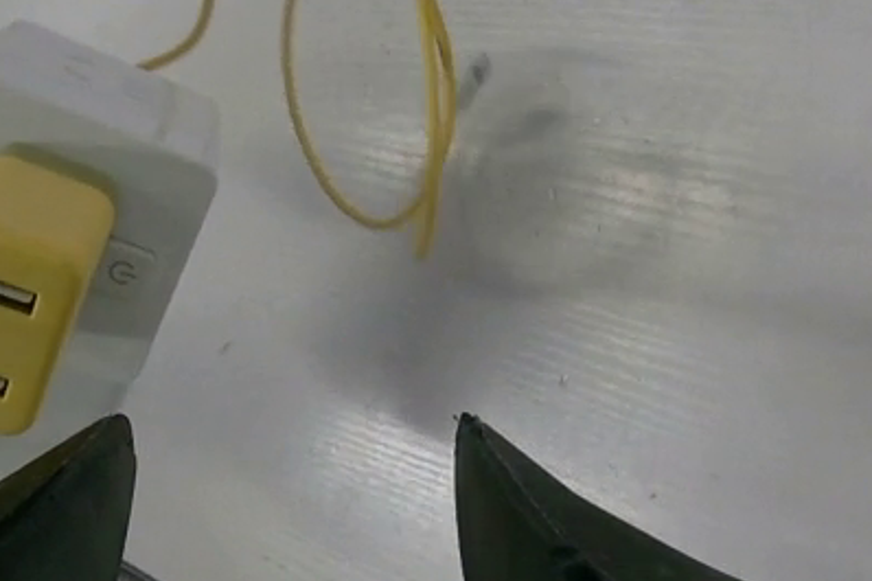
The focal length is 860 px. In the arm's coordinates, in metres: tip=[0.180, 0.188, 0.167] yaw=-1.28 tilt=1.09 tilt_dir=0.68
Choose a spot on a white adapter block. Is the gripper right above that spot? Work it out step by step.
White adapter block: pixel (42, 95)
Where the gripper would land: (603, 425)
Offset right in the picture ≈ -0.050 m
Offset up in the picture ≈ 0.068 m
Picture right, in the arm's axes = (cos(yaw), sin(yaw)) = (cos(-1.28), sin(-1.28)) = (0.287, -0.958)
Picture up, in the arm's axes = (-sin(yaw), cos(yaw)) = (0.958, 0.287)
Move = offset right * picture right + offset up * picture up = -0.050 * (0.287, -0.958) + 0.068 * (0.958, 0.287) = (0.051, 0.067) m
Target = tip + move = (0.180, 0.188) + (0.051, 0.067) = (0.231, 0.255) m
Distance to move = sqrt(0.051^2 + 0.067^2) = 0.084 m
Lined up (within 0.02 m)? 0.084 >= 0.02, so no
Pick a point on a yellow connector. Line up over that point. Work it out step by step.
Yellow connector: pixel (18, 244)
Where the gripper would land: (603, 425)
Offset right in the picture ≈ -0.035 m
Offset up in the picture ≈ 0.033 m
Picture right, in the arm's axes = (cos(yaw), sin(yaw)) = (cos(-1.28), sin(-1.28)) = (0.287, -0.958)
Picture up, in the arm's axes = (-sin(yaw), cos(yaw)) = (0.958, 0.287)
Move = offset right * picture right + offset up * picture up = -0.035 * (0.287, -0.958) + 0.033 * (0.958, 0.287) = (0.022, 0.043) m
Target = tip + move = (0.180, 0.188) + (0.022, 0.043) = (0.202, 0.231) m
Distance to move = sqrt(0.022^2 + 0.043^2) = 0.048 m
Already lined up (within 0.02 m)? 0.048 >= 0.02, so no
